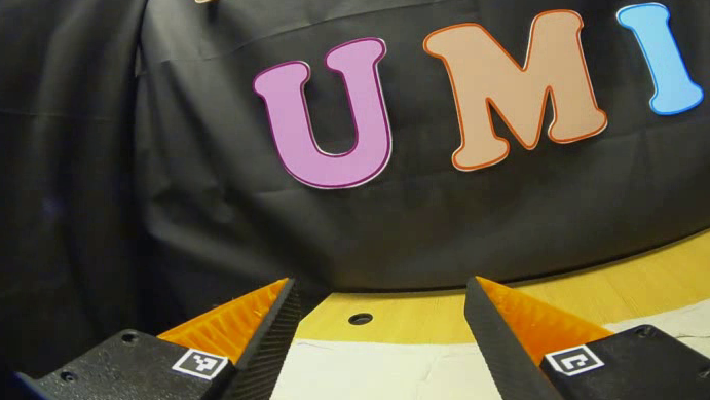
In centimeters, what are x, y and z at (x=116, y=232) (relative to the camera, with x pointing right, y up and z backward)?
(-72.1, -15.5, -80.7)

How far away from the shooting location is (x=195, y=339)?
10.0cm

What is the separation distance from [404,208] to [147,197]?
780 mm

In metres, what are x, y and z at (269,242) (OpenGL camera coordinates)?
(-0.223, -0.131, -0.842)

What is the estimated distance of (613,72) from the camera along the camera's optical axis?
48.0cm

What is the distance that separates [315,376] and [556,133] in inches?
27.06

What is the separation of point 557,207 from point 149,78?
116.2 centimetres

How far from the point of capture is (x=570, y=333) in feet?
0.302

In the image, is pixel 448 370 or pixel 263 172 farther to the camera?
pixel 263 172

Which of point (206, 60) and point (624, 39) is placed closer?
point (624, 39)

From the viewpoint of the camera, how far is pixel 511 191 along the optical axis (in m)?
0.618

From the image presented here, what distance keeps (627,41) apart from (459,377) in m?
0.807

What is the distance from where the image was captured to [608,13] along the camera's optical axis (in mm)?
444

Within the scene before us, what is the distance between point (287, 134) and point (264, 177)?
138mm

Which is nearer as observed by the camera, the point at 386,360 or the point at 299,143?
the point at 386,360

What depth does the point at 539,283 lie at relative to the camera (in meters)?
0.644

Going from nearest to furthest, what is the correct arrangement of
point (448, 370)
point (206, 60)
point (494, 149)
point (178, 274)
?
point (448, 370) < point (494, 149) < point (206, 60) < point (178, 274)

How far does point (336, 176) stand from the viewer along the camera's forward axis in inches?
27.59

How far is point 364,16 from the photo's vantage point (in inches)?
23.51

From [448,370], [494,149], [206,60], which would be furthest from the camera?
[206,60]

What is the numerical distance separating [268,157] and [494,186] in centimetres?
51.3

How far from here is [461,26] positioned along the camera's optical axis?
54.8cm

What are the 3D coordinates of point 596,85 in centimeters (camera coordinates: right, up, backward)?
(49.7, 24.1, -50.1)
